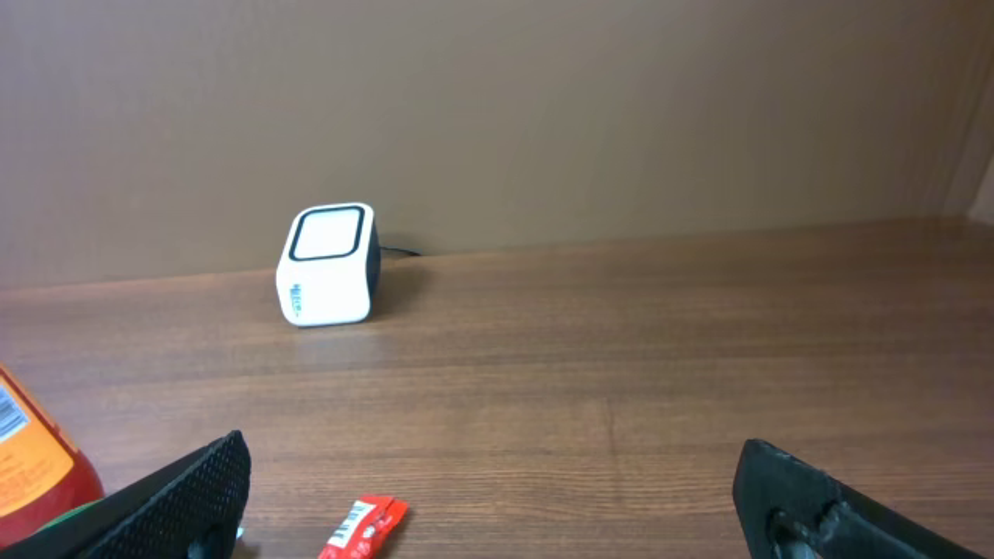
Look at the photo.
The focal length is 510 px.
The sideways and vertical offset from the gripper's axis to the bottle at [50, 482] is 24 cm left and 14 cm down.
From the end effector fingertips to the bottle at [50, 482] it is 31 cm.
